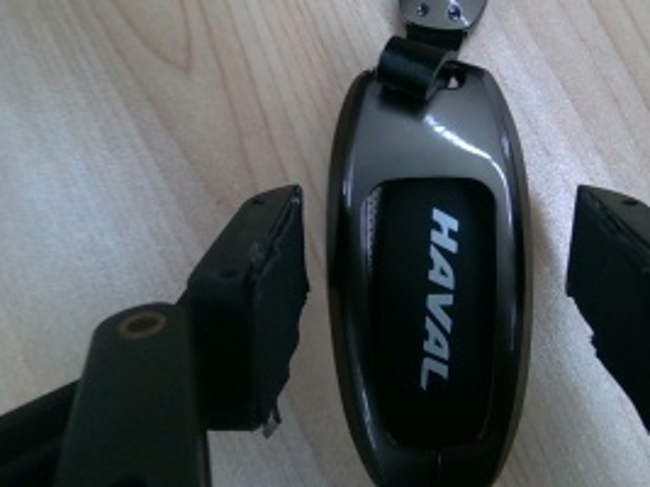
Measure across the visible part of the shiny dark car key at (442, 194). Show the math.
Real span ≈ 3.5 cm
Edges: (329, 194), (524, 194)
Span in pixels = 524 - 329 = 195 px
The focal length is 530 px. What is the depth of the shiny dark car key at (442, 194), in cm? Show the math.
Depth = focal length * real span / span in pixels = 530 * 3.5 / 195 = 9.5 cm
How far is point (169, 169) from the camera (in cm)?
12.2
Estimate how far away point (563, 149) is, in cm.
12.1
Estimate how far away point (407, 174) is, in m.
0.10
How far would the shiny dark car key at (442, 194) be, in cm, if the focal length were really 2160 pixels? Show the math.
Depth = focal length * real span / span in pixels = 2160 * 3.5 / 195 = 38.8 cm
